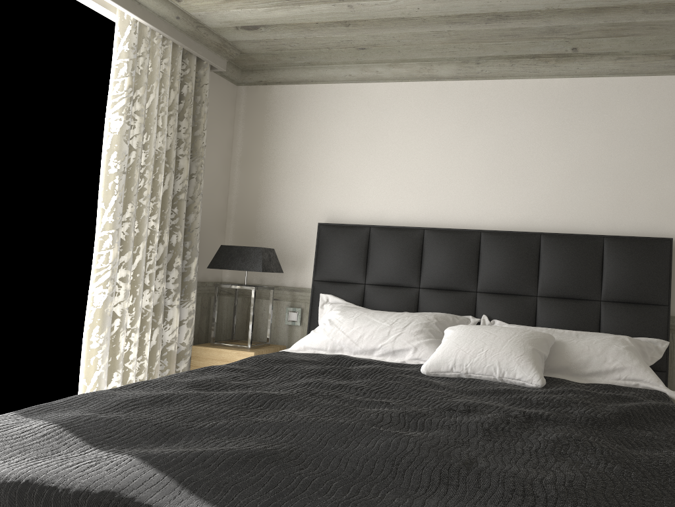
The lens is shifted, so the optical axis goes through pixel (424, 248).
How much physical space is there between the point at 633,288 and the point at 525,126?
130 centimetres

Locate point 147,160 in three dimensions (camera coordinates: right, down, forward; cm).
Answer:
(-167, -54, 349)

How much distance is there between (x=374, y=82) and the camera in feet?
14.0

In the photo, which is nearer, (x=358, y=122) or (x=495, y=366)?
(x=495, y=366)

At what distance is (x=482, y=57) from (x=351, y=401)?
260 cm

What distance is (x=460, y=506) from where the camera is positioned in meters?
1.31

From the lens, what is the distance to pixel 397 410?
211 cm

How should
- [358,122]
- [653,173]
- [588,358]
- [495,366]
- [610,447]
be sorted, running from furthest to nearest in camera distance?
[358,122] > [653,173] > [588,358] > [495,366] > [610,447]

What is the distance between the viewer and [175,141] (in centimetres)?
370

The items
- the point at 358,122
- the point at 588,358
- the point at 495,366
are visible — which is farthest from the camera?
the point at 358,122

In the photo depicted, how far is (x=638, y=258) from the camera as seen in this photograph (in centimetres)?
359

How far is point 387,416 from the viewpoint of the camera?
6.61ft

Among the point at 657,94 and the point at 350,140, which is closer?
the point at 657,94

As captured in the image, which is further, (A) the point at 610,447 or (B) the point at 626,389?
(B) the point at 626,389

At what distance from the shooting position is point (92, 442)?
1577mm

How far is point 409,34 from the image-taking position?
361 cm

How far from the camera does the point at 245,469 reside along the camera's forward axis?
142 cm

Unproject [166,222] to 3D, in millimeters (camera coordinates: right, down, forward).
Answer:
(-1637, -172, 3663)

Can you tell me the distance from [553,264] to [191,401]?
2.40 metres

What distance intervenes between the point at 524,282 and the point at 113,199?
2513 millimetres

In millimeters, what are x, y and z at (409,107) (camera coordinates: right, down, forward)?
(-102, -1024, 4180)

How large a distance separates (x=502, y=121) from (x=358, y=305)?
1.63 m

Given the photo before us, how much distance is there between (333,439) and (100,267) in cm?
221
